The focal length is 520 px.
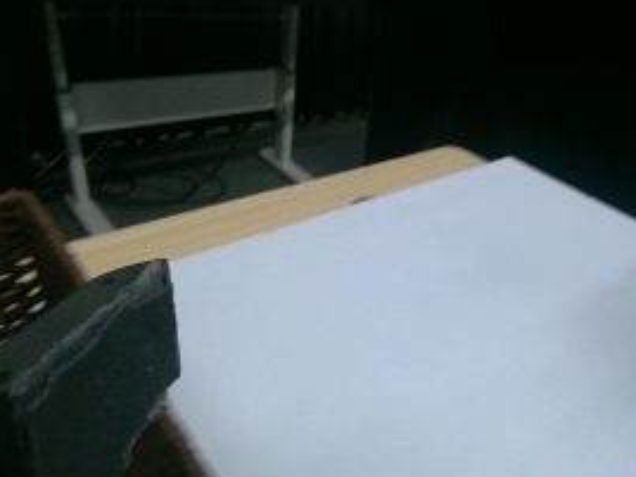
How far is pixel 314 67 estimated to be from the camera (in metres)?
2.450

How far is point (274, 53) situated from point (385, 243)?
1878 mm

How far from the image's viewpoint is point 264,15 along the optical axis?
6.872 ft

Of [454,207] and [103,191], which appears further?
[103,191]

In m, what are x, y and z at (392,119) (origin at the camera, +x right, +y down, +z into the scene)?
(0.249, -0.391, 1.687)

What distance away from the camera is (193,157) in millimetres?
2145

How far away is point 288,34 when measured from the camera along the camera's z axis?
5.925ft

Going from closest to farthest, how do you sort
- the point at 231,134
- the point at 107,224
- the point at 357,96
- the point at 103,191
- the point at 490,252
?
the point at 490,252
the point at 107,224
the point at 103,191
the point at 231,134
the point at 357,96

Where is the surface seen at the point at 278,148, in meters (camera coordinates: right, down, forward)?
(-0.146, -0.352, 2.051)

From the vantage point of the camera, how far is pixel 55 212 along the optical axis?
1.707m

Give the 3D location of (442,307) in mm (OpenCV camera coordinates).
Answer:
(107, 59, 432)

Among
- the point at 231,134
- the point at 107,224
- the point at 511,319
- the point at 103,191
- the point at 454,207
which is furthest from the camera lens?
the point at 231,134

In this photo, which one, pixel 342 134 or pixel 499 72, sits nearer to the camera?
pixel 499 72

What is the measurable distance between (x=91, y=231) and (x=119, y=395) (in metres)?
1.633

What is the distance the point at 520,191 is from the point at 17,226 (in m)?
0.530

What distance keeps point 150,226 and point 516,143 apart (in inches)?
37.53

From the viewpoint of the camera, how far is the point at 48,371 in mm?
64

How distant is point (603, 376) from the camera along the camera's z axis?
14.80 inches

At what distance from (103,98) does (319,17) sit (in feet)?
3.571

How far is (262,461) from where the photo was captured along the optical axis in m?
0.305

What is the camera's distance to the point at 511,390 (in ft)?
1.179

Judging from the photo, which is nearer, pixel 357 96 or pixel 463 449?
pixel 463 449

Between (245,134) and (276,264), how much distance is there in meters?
1.994
